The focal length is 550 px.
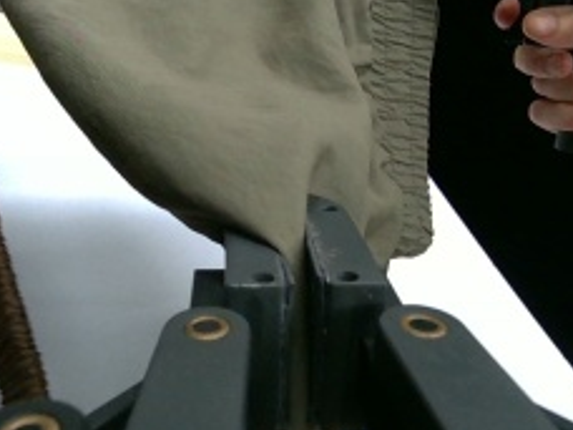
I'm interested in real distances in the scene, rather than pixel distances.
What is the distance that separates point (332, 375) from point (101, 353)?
0.270 metres

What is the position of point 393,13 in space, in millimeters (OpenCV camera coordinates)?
(56, -107, 292)

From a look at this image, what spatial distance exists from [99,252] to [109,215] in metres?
0.036

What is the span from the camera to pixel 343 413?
85 millimetres

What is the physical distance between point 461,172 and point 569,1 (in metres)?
1.010

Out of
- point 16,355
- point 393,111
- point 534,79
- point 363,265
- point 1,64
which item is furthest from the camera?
point 1,64

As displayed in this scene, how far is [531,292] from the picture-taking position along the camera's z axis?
114.5 cm

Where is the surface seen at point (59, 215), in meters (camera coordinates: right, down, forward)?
(-0.156, 0.000, 0.362)

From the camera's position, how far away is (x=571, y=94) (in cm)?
30.0

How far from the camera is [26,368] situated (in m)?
0.176

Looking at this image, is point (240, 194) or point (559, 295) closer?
point (240, 194)

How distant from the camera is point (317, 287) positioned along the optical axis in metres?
0.086

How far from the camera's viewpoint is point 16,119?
0.390 m

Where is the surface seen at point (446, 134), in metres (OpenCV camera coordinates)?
(0.363, -0.186, 1.289)

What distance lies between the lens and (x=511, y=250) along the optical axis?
1.175 meters

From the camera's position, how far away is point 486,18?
48.32 inches

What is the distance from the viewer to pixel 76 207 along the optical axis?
0.374m

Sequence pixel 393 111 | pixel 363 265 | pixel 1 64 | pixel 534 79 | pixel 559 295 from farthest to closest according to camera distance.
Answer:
pixel 559 295
pixel 1 64
pixel 534 79
pixel 393 111
pixel 363 265

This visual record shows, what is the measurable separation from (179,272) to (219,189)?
308mm

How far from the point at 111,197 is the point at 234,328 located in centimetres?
35.2

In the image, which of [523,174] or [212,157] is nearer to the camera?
[212,157]

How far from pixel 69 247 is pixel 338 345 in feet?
1.008
